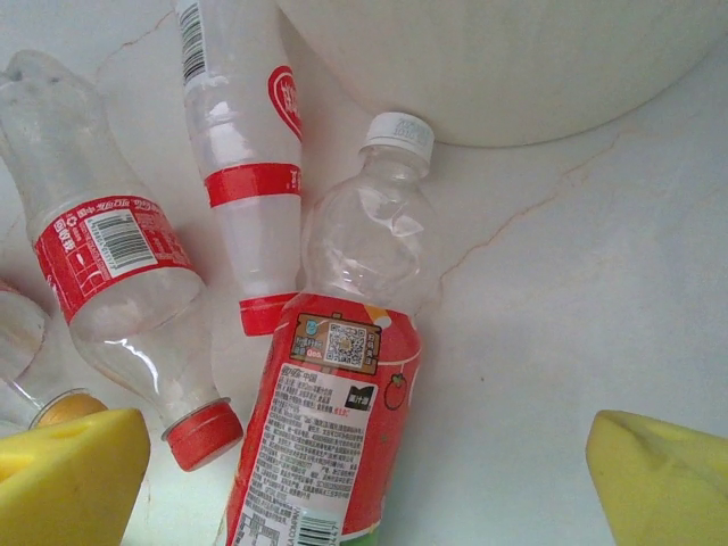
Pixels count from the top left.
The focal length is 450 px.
Question: If the photo were flipped vertically, which side would the crushed red-labelled bottle at column 127, row 287 be on, left or right?
Answer: left

Question: If the photo were cut along a vertical line running between the white-labelled bottle at column 241, row 107 and the crushed red-labelled bottle at column 127, row 287, which piece would hold the white-labelled bottle at column 241, row 107, the left or right one?
Answer: right

Question: To drag the white-labelled bottle at column 241, row 107 away from the centre of the photo, which way should it be pulled, right or left?
Answer: left

